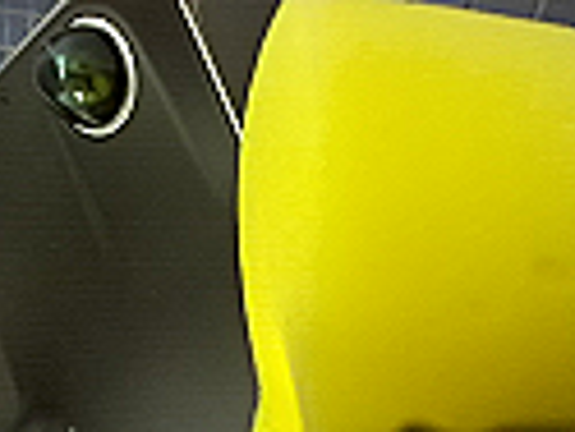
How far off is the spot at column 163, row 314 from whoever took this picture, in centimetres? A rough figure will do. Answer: 19 centimetres
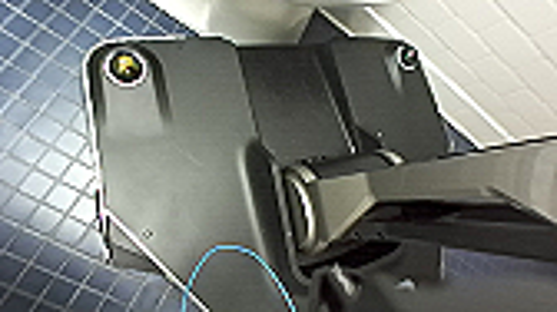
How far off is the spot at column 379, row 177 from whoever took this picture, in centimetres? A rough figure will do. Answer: 28 centimetres
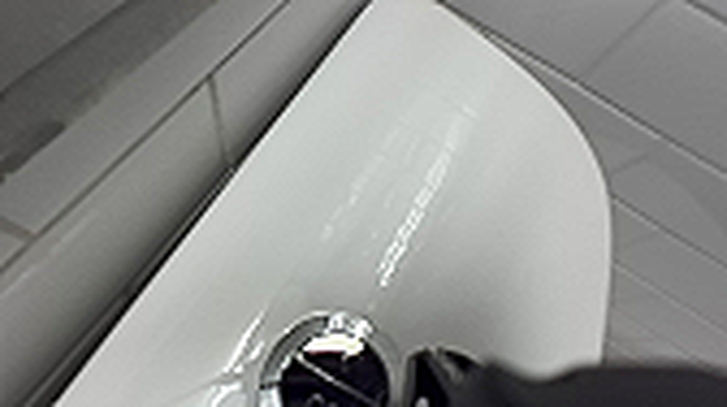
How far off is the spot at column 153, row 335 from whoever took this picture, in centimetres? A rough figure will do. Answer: 17 centimetres
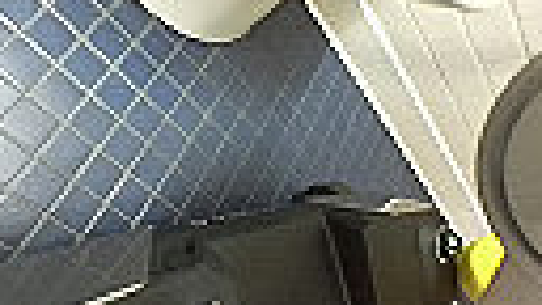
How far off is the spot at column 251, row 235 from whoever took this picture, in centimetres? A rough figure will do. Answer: 41 centimetres
